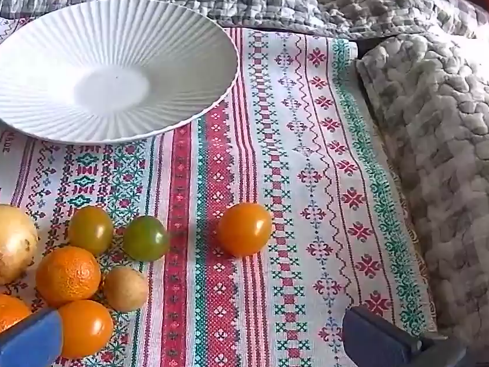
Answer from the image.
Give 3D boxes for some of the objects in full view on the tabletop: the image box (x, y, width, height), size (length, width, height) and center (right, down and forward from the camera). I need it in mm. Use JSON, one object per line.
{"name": "orange tomato", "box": [35, 246, 66, 62], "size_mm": [36, 27, 30], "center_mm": [-97, 54, 222]}
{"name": "yellow potato", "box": [103, 266, 46, 46], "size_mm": [22, 22, 18], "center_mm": [-66, 61, 230]}
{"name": "green tomato", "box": [123, 215, 46, 47], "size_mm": [24, 24, 18], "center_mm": [-59, 36, 253]}
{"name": "orange tomato", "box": [217, 202, 55, 55], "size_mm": [30, 29, 23], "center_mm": [0, 30, 265]}

